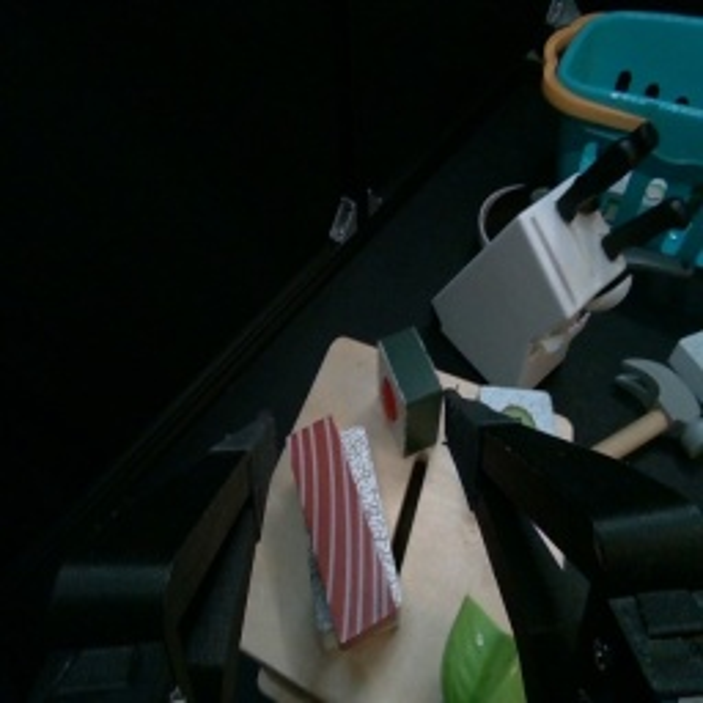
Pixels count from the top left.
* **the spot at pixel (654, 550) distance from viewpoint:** 0.072 m
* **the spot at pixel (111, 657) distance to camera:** 0.068 m
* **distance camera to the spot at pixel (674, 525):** 0.073 m
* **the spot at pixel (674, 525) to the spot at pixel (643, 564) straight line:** 0.008 m
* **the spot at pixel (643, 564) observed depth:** 0.072 m
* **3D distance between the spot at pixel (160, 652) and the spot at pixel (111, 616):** 0.009 m
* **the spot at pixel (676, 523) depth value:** 0.073 m
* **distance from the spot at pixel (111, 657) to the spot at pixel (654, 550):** 0.090 m
